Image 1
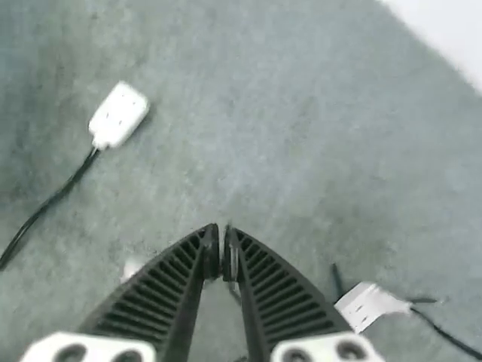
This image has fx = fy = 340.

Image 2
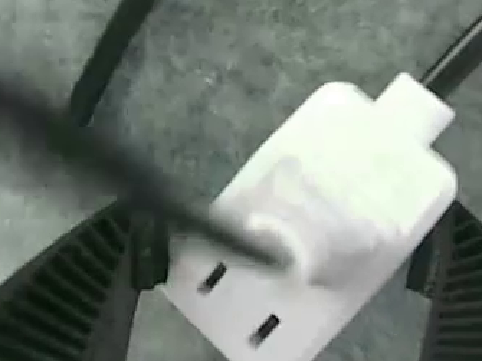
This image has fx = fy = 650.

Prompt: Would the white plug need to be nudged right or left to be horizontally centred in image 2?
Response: left

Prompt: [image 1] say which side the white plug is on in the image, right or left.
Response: left

